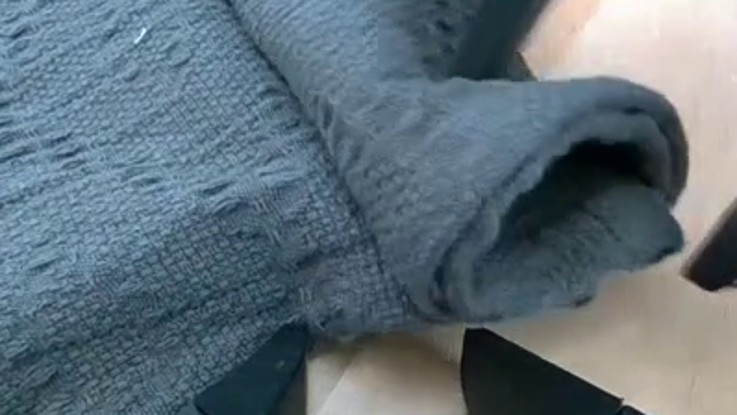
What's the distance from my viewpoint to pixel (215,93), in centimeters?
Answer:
Roughly 13.2 cm from the viewpoint.
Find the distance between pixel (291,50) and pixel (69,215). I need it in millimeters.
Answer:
It comes to 56 mm.
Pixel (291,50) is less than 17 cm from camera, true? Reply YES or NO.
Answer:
YES.
